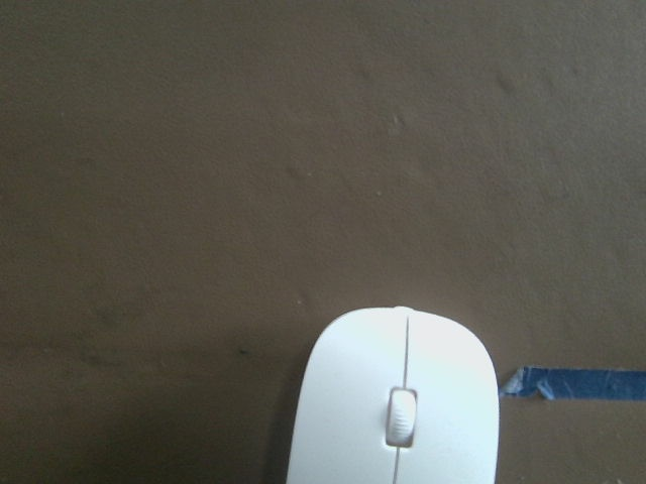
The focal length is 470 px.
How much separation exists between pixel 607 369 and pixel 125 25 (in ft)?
0.59

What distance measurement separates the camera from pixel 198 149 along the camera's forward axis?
14.0 centimetres

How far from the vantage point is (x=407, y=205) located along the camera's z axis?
0.14 meters

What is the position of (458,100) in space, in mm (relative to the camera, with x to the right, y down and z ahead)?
(40, -43, 139)

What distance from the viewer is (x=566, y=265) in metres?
0.14

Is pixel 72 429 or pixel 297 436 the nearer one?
pixel 297 436

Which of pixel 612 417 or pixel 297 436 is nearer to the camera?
pixel 297 436

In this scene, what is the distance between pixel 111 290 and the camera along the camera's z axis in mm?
145

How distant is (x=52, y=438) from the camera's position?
150mm

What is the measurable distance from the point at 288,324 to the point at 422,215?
0.05 metres

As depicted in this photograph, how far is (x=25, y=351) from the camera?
0.481ft

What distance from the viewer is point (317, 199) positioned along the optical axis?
0.14 metres

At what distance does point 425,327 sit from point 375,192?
0.139ft

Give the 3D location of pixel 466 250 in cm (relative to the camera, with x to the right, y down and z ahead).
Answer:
(4.4, 0.2, 14.3)

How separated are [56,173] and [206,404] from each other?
84 mm

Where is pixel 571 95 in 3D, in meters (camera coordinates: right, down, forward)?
(0.073, -0.044, 0.138)

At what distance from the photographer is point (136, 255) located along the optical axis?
143 millimetres

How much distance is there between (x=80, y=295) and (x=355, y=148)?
0.10m

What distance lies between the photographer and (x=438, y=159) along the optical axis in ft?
0.46

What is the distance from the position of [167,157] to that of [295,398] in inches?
3.31
